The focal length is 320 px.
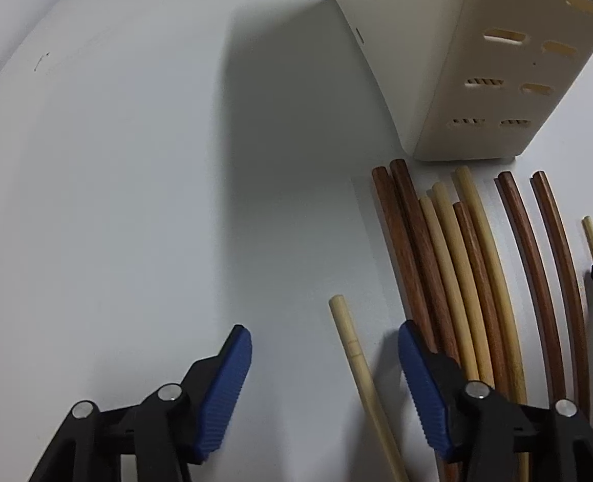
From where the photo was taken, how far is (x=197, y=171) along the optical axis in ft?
0.483

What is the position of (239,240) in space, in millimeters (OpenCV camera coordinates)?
(-24, 0, 131)

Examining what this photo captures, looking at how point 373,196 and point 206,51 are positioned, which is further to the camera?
point 206,51

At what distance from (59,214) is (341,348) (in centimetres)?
17.6

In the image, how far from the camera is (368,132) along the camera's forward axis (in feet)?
0.478

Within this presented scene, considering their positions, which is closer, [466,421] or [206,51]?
[466,421]

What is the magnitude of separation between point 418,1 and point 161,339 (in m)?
0.163

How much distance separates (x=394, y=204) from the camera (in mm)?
129

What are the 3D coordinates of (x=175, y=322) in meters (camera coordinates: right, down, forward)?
(-0.052, 0.034, 0.123)

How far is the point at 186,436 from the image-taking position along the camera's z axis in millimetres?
66

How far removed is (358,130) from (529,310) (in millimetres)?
118

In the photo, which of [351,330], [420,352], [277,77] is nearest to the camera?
[420,352]

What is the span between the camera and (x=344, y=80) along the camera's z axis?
162mm

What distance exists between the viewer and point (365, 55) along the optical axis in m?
0.164

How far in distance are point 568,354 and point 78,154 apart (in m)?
0.303

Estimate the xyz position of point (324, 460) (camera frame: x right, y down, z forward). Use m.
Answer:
(0.009, 0.085, 0.101)

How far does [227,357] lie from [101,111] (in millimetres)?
193

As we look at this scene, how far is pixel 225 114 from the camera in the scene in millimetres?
159

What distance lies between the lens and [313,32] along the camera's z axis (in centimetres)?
18.4

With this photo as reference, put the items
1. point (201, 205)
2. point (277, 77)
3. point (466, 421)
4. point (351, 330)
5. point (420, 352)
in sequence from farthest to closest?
point (277, 77), point (201, 205), point (351, 330), point (420, 352), point (466, 421)

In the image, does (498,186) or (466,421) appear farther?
(498,186)

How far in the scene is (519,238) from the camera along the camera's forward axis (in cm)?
12.0

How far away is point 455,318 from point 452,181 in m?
0.064
